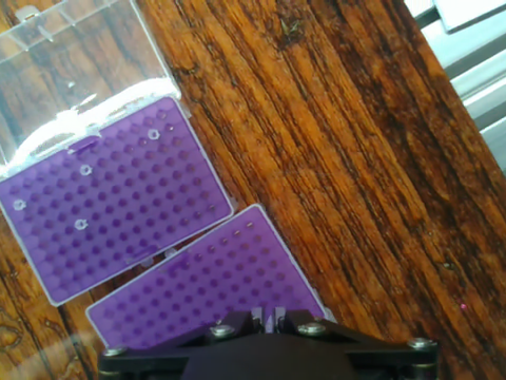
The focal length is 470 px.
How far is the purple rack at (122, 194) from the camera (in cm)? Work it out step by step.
Real size ≈ 12.6 cm
Edge pixels: (22, 246), (204, 153)
Size in pixels = √((204 - 22)² + (246 - 153)²) = 204 px
Depth = focal length · real size / size in pixels = 470 · 12.6 / 204 = 29.0 cm
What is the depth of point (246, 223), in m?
0.292
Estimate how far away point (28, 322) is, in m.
0.341
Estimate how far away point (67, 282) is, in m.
0.294
